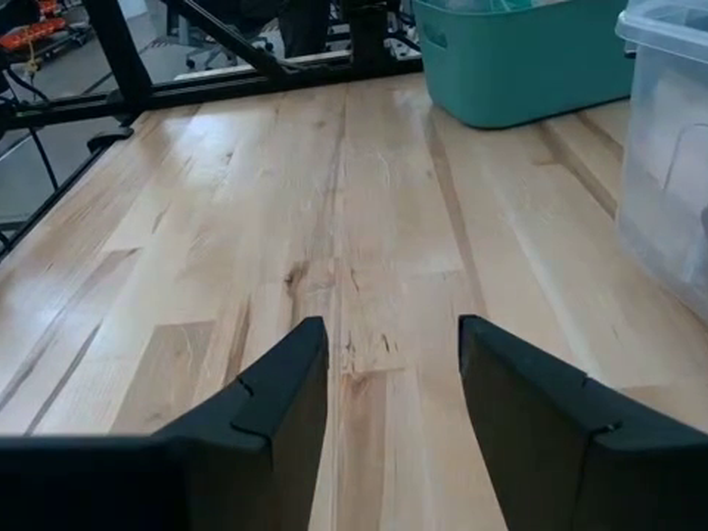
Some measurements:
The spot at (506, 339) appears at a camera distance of 0.09 metres.
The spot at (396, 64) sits 0.69 metres from the camera.
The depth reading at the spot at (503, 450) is 0.08 metres.
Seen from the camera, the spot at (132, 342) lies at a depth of 0.32 metres.
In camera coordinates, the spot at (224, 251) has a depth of 0.39 metres.
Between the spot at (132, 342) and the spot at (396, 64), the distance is 0.55 metres.
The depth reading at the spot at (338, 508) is 0.22 metres.
